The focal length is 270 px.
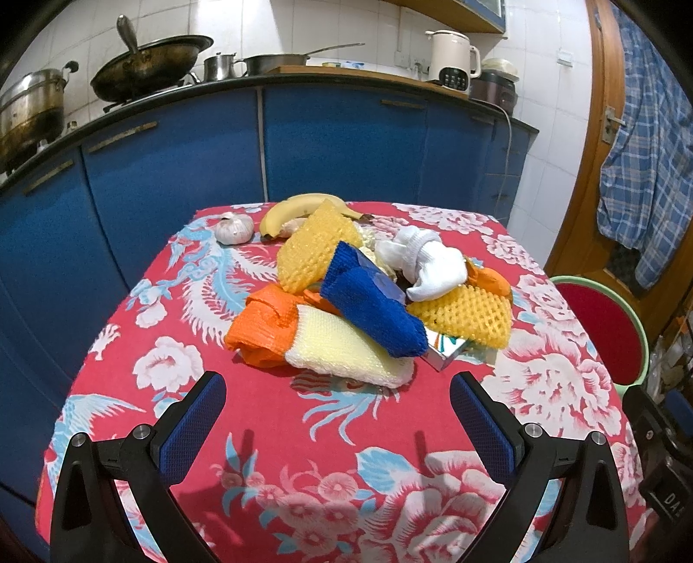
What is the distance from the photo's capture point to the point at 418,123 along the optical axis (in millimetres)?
611

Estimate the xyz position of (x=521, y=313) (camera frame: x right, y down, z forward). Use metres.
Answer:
(0.199, 0.019, 0.245)

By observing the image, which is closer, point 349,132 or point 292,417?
point 292,417

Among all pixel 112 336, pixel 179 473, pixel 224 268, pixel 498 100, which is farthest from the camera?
pixel 498 100

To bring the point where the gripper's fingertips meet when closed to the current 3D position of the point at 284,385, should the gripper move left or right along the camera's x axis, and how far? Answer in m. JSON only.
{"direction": "left", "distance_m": 0.040}

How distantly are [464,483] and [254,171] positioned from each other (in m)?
0.60

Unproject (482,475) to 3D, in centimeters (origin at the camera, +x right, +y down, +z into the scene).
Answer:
(9.3, 11.8, 12.7)

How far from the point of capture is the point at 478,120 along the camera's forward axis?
681 mm

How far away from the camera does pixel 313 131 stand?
1.667 feet

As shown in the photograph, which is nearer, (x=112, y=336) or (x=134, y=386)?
(x=134, y=386)

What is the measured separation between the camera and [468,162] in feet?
2.60

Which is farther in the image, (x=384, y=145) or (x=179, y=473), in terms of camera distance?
(x=384, y=145)

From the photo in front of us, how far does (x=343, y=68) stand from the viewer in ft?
1.36

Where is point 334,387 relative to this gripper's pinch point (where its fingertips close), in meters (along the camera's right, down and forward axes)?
(-0.004, 0.031, 0.053)

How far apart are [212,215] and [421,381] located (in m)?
0.42

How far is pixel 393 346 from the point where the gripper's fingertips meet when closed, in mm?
41

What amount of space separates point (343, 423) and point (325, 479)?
41 mm

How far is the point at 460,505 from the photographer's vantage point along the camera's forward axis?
0.11m

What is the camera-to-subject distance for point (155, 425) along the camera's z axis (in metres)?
0.07

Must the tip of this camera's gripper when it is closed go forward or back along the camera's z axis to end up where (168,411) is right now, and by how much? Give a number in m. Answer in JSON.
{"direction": "back", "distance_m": 0.058}

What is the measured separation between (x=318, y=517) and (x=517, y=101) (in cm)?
160.3

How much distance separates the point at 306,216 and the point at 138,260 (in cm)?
41.1

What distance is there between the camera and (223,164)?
18.12 inches

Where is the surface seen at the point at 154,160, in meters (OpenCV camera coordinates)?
(-0.360, -0.264, 0.375)

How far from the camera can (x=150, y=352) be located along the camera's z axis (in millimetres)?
195

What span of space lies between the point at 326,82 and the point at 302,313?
532 mm

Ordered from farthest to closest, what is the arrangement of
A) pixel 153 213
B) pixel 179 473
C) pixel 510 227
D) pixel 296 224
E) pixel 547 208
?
pixel 510 227 > pixel 547 208 > pixel 153 213 > pixel 296 224 > pixel 179 473
